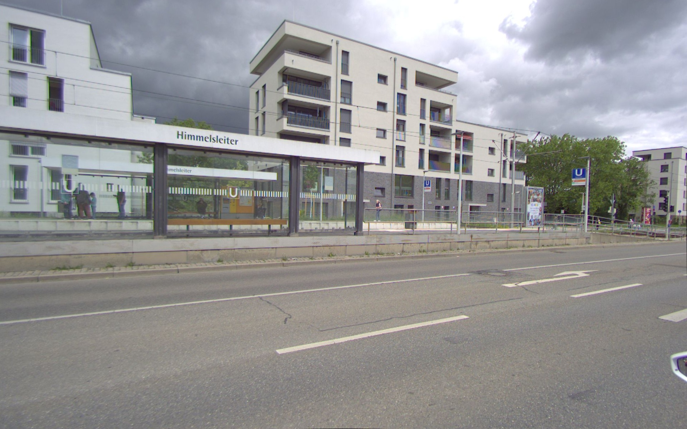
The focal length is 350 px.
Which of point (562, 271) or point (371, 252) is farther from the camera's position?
point (371, 252)

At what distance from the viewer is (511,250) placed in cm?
1511

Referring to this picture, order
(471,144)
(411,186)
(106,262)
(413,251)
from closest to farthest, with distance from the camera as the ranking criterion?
(106,262)
(413,251)
(411,186)
(471,144)

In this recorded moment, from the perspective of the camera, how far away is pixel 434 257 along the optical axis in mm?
12238

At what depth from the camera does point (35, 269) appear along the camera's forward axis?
7543 millimetres

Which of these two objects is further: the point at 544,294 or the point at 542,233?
the point at 542,233

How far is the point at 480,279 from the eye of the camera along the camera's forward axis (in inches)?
332

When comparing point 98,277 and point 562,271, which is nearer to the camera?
point 98,277

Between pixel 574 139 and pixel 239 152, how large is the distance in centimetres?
7861

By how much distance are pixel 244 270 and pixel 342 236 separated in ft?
11.5

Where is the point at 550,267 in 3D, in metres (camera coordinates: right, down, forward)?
(6.09, 1.44, 10.49)

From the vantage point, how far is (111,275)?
7820mm

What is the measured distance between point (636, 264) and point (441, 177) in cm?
3341

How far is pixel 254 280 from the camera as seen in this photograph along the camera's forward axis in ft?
26.5

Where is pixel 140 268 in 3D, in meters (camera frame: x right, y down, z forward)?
(-4.84, 1.17, 8.30)

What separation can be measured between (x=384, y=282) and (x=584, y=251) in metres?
12.0

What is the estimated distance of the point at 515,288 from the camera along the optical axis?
7.40m

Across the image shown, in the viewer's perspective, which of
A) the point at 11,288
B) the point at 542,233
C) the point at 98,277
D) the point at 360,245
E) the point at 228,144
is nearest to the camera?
the point at 11,288

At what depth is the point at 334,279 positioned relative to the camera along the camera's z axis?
8104 millimetres

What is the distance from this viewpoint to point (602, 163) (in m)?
65.8

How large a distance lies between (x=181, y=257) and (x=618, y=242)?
75.3 feet

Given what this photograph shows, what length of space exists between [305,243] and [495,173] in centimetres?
4514

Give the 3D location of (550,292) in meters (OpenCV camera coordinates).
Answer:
(4.07, 1.45, 7.02)
